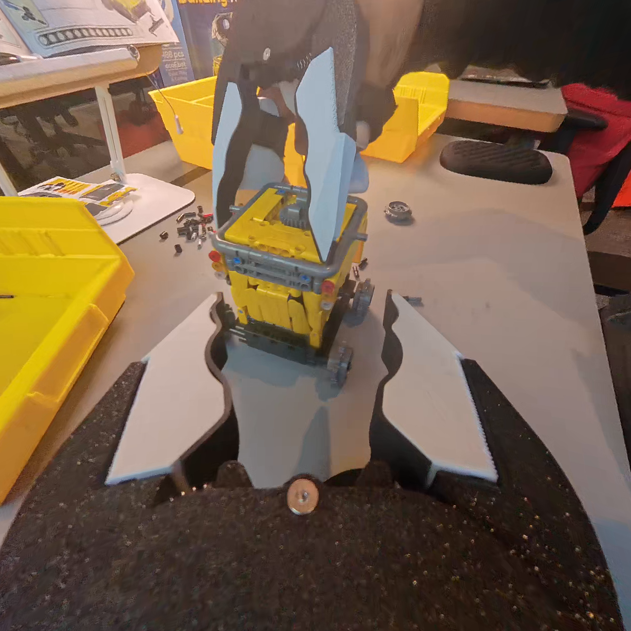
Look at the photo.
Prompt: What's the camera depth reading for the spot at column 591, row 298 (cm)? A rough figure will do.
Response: 31 centimetres

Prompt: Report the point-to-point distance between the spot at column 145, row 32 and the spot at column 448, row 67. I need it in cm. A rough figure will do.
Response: 35 centimetres

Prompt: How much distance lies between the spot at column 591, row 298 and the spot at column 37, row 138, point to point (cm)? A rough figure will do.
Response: 237 centimetres

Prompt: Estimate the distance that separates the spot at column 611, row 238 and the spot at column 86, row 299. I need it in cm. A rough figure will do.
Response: 240 centimetres

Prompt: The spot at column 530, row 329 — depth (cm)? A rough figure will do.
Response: 28 centimetres

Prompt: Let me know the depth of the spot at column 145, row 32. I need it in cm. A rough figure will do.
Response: 33 centimetres

